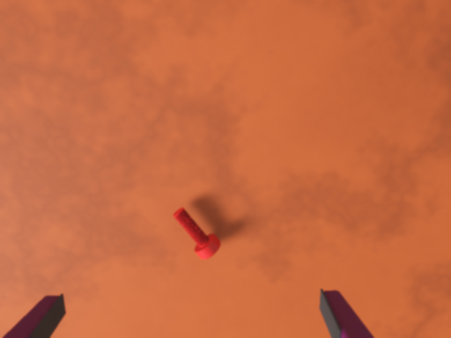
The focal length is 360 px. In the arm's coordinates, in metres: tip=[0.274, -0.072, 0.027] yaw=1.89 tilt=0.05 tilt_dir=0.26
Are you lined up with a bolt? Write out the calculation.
Bolt: at (202, 239)
Spot straight below the gripper: (204, 210)
Error right in the image ≈ -0.001 m
Error up in the image ≈ -0.010 m
Image right, in the arm's axes = (cos(yaw), sin(yaw)) = (cos(1.89), sin(1.89)) = (-0.314, 0.949)
Image up, in the arm's axes = (-sin(yaw), cos(yaw)) = (-0.949, -0.314)
Move = error right × image right + error up × image up = -0.001 × (-0.314, 0.949) + (-0.010) × (-0.949, -0.314) = (0.010, 0.002) m
Target = tip + move = (0.274, -0.072) + (0.010, 0.002) = (0.284, -0.070) m
Distance to move = √(0.010² + 0.002²) = 0.010 m
Lined up (within 0.02 m)? 0.010 < 0.02, so yes
